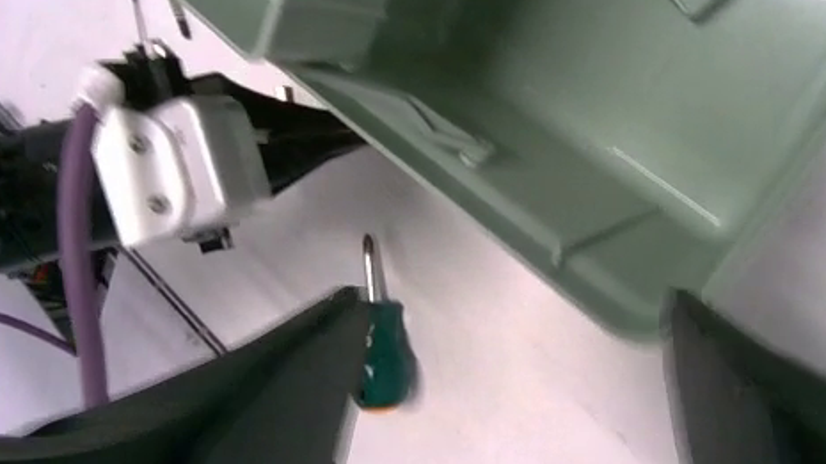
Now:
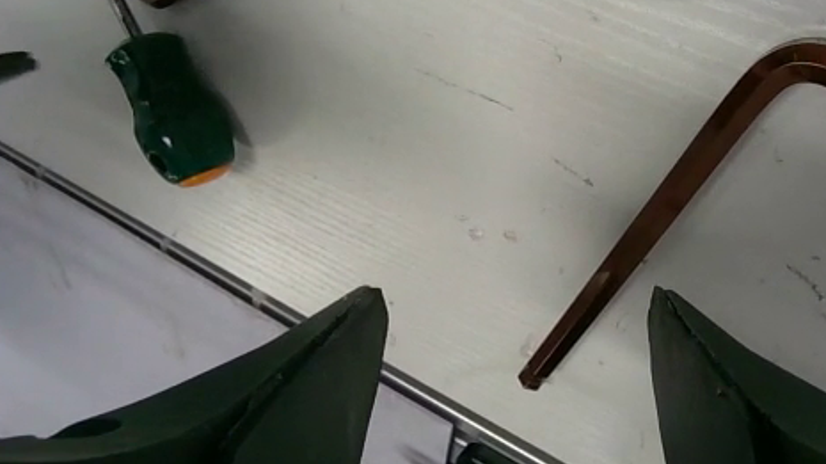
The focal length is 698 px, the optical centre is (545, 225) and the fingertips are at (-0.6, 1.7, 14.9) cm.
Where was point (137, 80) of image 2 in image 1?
[374, 326]
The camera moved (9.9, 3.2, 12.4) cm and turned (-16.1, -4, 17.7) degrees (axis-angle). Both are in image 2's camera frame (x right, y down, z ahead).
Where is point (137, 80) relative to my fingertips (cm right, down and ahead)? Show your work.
Match in image 1: (374, 326)
Lens distortion: small
Corrected for the turn = (374, 326) rotated by (16.1, 4, -17.7) degrees = (434, 170)
Disparity in x = 434 - 137 = 297 px
Pixels from centre = 434 - 545 = -111 px
Depth = (focal length × move right - pixels from centre × move ahead) / disparity = (698 × 9.9 - (-111) × 12.4) / 297 = (6910.2 - (-1376.4)) / 297 = 8286.6 / 297 = 27.9 cm
Right of the camera ≈ -16.5 cm
Down from the camera ≈ -5.9 cm
Offset = (right, down, depth) - fingertips = (-16.5, -5.9, 27.9) - (-0.6, 1.7, 14.9) = (-15.9, -7.6, 13.0) cm
Between the fingers? no
